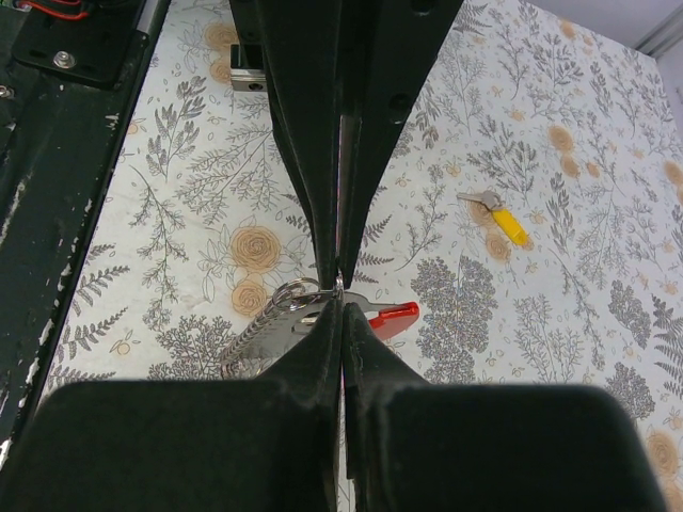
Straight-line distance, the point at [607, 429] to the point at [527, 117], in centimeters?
54.5
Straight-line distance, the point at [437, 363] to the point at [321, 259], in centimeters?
22.0
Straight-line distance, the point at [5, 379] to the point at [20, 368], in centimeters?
0.9
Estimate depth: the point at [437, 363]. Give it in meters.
0.346
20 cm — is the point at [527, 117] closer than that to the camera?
no
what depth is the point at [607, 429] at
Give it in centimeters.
3.2
